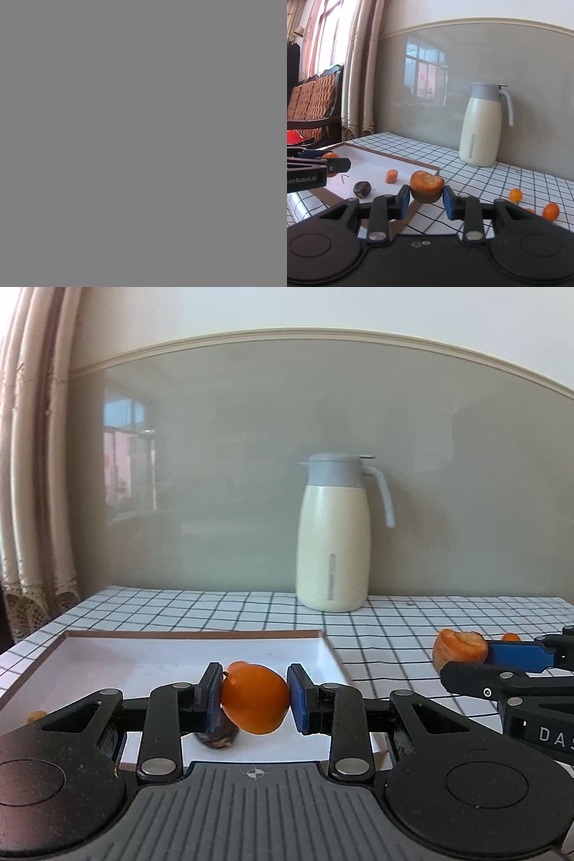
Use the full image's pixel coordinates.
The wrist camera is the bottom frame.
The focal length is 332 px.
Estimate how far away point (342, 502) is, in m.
0.52
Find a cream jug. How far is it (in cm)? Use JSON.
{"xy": [333, 534], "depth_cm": 52.9}
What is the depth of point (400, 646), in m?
0.45
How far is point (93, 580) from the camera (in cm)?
74.7
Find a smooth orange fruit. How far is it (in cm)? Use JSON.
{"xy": [254, 698], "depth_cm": 13.1}
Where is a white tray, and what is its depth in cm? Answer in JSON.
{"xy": [151, 662], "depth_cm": 39.5}
